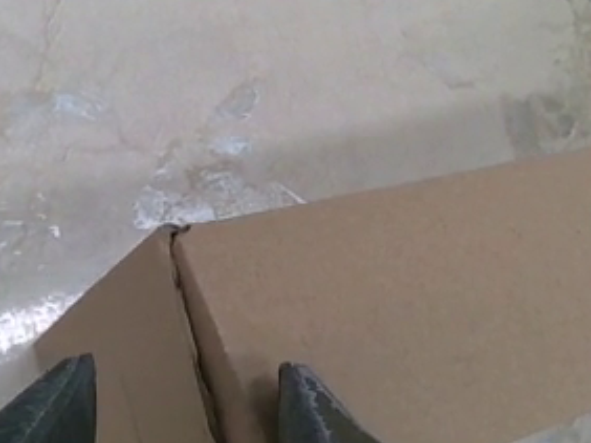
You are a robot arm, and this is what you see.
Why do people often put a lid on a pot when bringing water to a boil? A lid traps heat and steam, so the water boils faster.
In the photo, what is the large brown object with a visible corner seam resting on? A pale, shiny, blotchy surface
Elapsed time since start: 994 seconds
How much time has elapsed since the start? The elapsed time is 994 seconds.
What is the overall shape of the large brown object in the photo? It is boxy, with flat sides and straight edges.
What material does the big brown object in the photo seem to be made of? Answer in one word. Cardboard
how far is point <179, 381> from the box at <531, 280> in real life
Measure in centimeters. 8.5 cm.
